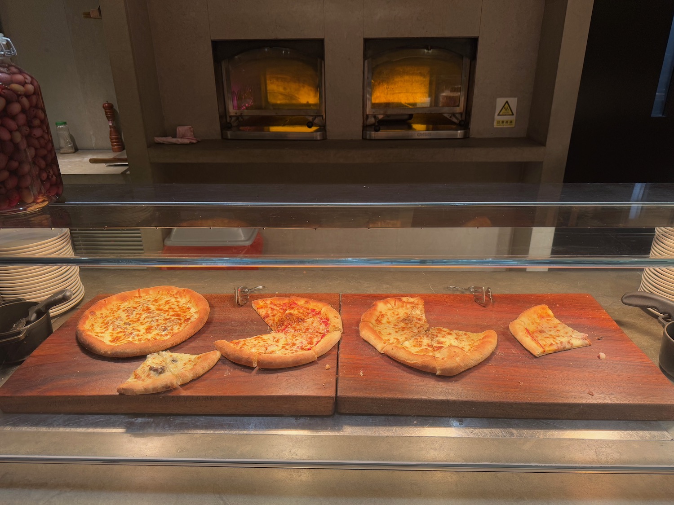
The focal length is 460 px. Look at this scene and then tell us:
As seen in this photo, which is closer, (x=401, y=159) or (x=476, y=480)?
(x=476, y=480)

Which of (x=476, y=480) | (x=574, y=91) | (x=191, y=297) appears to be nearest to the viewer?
(x=476, y=480)

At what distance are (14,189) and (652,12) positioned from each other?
457 centimetres

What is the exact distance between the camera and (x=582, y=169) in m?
4.25

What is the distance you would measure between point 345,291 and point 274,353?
402 mm

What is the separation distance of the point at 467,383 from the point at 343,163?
3392 millimetres

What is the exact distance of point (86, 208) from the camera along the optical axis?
1.38 meters

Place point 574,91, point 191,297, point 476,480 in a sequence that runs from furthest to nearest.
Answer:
point 574,91 → point 191,297 → point 476,480

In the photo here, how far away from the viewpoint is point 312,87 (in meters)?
4.27

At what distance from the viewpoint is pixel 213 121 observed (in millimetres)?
4367

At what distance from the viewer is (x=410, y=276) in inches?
65.4

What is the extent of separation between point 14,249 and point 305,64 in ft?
11.6

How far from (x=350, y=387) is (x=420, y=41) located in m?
3.75

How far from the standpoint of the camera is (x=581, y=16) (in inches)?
141

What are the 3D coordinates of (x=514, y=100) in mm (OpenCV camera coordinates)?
(1645, -1414, 4223)

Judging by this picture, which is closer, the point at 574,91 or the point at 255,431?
the point at 255,431

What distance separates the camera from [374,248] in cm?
115

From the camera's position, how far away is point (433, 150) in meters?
3.86

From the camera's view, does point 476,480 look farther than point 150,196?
No

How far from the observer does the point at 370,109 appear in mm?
4227

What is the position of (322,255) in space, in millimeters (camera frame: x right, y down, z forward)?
(-36, 7, 1127)

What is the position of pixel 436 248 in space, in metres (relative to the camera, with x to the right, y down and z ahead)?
(0.25, -0.01, 1.14)

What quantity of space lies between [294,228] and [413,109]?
3.33m
